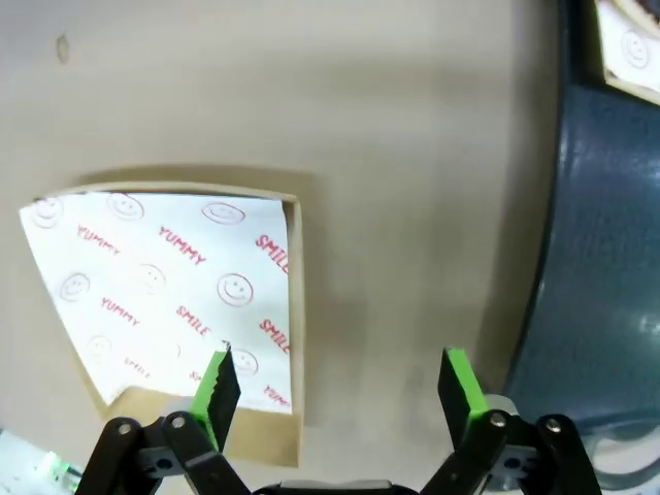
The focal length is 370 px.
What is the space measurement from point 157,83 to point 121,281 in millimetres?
98

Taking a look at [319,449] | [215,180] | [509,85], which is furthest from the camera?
[319,449]

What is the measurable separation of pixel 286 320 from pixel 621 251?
0.561 feet

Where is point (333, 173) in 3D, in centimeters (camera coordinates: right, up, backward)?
(0.1, 3.4, -15.1)

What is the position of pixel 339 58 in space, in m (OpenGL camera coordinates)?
(0.003, 0.078, -0.134)

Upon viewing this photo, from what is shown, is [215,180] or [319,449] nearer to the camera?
[215,180]

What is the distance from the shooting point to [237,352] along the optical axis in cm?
18.9

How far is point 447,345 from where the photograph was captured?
0.176 metres

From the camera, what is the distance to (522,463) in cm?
8.3

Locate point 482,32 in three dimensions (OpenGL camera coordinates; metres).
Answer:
(0.061, 0.090, -0.123)

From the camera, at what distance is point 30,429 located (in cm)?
26.8

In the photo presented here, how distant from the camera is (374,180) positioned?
151mm

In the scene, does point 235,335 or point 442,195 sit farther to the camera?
point 235,335

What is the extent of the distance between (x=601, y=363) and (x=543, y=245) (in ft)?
0.295

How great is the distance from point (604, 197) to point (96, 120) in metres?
0.243

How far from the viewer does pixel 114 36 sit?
13.4 cm

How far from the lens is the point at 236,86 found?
0.462 ft

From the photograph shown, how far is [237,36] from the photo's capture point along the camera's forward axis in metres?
0.133

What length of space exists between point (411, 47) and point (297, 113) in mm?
54

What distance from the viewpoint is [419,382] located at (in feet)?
0.611

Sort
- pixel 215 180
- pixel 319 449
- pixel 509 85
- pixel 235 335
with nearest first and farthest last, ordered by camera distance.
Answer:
pixel 509 85 → pixel 215 180 → pixel 235 335 → pixel 319 449

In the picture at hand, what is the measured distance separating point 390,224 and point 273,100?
7.1cm
